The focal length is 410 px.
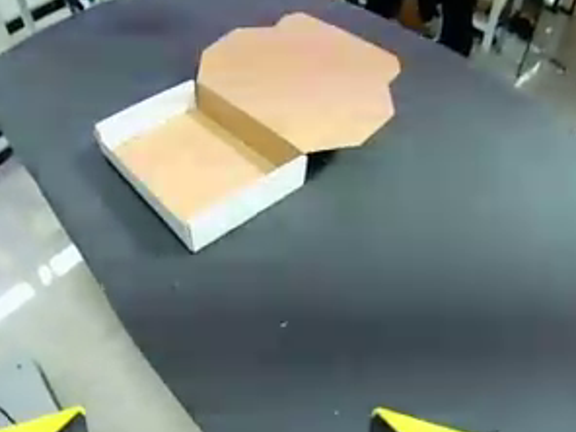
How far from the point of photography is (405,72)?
1.991 ft

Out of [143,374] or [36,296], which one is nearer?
[143,374]

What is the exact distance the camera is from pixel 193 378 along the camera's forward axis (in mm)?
300

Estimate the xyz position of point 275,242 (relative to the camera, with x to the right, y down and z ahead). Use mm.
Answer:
(-12, 25, 387)

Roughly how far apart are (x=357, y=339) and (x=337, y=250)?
91 millimetres

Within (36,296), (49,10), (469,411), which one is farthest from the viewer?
(49,10)

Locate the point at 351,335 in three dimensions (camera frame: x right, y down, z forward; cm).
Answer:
(5.5, 9.9, 33.1)

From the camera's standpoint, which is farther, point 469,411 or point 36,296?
point 36,296

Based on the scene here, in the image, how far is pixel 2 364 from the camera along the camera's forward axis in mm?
885

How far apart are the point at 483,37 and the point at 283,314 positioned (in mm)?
2793

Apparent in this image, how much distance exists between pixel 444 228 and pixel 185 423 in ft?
2.755

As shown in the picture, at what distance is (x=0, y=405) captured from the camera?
2.648ft

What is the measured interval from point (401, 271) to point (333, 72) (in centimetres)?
23.8

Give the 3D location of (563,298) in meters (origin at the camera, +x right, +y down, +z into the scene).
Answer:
(0.304, 0.077, 0.365)

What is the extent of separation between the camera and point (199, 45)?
639 millimetres

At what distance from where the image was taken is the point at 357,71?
1.489 feet

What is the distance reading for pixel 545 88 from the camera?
2.182m

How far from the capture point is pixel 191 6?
763mm

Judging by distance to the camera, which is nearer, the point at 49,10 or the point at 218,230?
the point at 218,230

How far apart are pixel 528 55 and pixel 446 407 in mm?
2998

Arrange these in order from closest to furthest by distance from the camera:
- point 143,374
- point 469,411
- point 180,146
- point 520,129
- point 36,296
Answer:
point 469,411 < point 180,146 < point 520,129 < point 143,374 < point 36,296

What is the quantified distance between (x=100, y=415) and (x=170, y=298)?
82.7cm

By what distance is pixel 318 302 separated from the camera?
1.147 feet
